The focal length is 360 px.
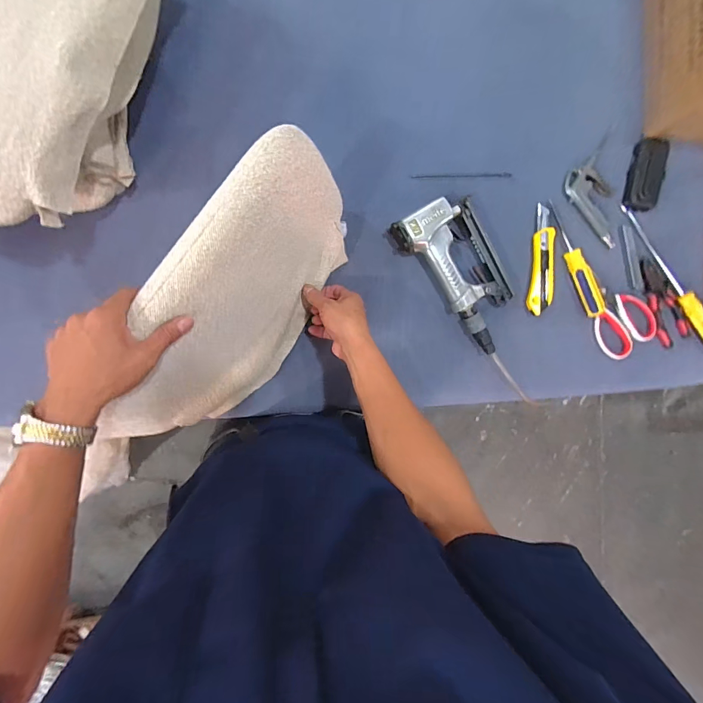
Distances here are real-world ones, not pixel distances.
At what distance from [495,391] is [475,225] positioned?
27.6 centimetres

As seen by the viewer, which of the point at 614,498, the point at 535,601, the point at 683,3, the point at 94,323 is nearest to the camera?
the point at 535,601

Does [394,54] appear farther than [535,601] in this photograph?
Yes

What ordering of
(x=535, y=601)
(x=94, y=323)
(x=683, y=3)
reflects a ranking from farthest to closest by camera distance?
1. (x=683, y=3)
2. (x=94, y=323)
3. (x=535, y=601)

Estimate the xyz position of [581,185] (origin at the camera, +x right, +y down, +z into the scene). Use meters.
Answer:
(0.379, -0.274, 0.600)

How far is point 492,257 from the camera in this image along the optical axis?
58.5cm

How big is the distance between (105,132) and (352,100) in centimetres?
35.9

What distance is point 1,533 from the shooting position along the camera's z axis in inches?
11.13

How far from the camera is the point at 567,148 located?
0.589m

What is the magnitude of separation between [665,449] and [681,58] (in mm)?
1492

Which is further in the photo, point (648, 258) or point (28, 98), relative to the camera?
point (648, 258)

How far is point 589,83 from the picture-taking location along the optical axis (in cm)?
56.0

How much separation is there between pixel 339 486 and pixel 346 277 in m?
0.348

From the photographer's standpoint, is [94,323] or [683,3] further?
[683,3]

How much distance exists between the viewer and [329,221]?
1.672ft

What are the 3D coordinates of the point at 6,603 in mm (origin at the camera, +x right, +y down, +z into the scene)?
(-263, 192, 278)

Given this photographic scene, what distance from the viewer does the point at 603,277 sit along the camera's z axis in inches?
24.30

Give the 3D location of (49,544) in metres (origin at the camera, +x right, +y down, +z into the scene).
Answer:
(-0.249, 0.159, 0.301)

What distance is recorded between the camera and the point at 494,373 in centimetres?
61.9

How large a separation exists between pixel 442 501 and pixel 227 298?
31.8 cm

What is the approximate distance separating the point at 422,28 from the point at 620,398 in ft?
4.865

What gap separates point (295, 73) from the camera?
1.843ft

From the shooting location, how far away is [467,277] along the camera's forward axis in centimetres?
60.0
